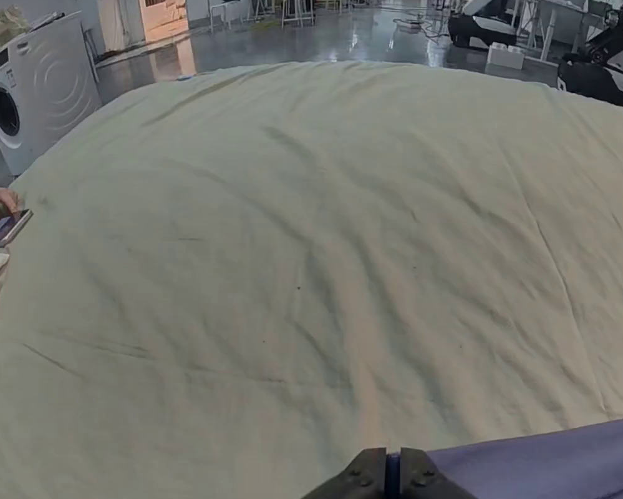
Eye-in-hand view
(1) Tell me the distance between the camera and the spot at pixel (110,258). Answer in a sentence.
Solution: The distance from the camera to the spot at pixel (110,258) comes out to 31.8 centimetres.
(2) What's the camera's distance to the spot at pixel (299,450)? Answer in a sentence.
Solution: Relative to the camera, the spot at pixel (299,450) sits at a depth of 17.3 centimetres.
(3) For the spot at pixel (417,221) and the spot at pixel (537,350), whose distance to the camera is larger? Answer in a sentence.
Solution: When the spot at pixel (417,221) and the spot at pixel (537,350) are compared by camera distance, the farther is the spot at pixel (417,221).
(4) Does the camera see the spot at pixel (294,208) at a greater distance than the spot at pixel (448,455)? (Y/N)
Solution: Y
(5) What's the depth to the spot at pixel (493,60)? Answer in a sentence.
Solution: From the lens, the spot at pixel (493,60) is about 262.6 centimetres away.
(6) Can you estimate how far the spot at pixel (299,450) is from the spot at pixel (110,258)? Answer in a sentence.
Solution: Measured point to point, the spot at pixel (110,258) and the spot at pixel (299,450) are 26.0 centimetres apart.
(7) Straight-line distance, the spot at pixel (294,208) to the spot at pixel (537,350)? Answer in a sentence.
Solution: The 3D distance between the spot at pixel (294,208) and the spot at pixel (537,350) comes to 23.8 centimetres.
